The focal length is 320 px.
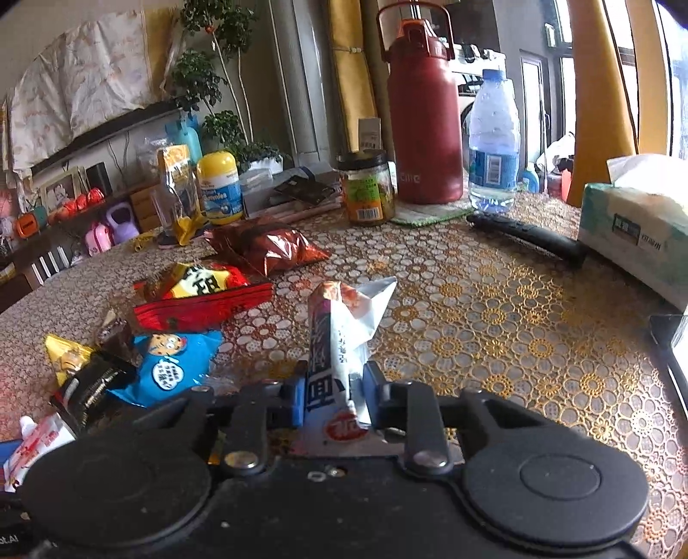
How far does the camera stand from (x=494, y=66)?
4.308ft

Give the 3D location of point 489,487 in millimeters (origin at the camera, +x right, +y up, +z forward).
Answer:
(27, -35, 46)

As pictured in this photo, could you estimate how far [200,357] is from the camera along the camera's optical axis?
0.187 meters

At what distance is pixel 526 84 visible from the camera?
1545 mm

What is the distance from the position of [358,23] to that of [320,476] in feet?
5.420

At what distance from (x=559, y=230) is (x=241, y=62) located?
66.35 inches

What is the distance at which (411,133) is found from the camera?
1.209ft

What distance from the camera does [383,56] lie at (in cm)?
34.4

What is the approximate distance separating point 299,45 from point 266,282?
1.500 metres

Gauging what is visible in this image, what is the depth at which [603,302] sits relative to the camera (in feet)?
0.649

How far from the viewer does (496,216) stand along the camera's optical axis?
0.322 metres

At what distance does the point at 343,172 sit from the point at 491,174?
0.181 meters

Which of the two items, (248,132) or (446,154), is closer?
(446,154)

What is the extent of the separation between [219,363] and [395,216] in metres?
0.272

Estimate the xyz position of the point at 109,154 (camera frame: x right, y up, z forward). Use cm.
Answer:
(-131.5, 80.3, 136.4)

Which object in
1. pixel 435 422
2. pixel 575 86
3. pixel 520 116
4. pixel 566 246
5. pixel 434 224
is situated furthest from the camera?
pixel 520 116

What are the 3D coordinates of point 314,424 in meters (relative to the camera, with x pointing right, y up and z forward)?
(-0.008, -0.047, 0.108)

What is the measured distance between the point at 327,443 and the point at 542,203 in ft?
1.485

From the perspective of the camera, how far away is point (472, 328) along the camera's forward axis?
8.08 inches

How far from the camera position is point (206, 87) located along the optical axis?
125.3 centimetres

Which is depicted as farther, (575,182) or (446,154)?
(575,182)

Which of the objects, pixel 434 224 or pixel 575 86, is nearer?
pixel 434 224

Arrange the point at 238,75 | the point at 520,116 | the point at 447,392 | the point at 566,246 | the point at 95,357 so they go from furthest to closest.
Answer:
the point at 520,116
the point at 238,75
the point at 566,246
the point at 95,357
the point at 447,392
